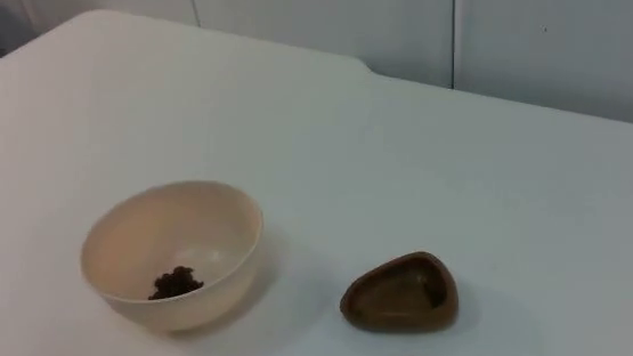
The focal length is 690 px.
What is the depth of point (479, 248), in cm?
62.5
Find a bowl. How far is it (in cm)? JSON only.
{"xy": [201, 226], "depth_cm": 62.8}
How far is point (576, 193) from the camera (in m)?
0.676
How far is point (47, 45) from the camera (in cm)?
101.2
